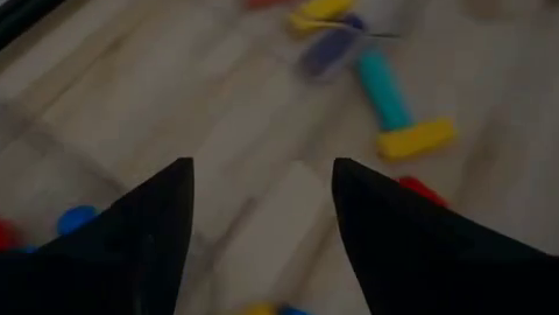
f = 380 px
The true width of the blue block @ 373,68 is 2.8 cm.
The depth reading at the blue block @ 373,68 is 35.3 cm.
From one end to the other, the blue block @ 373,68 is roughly 7.8 cm.
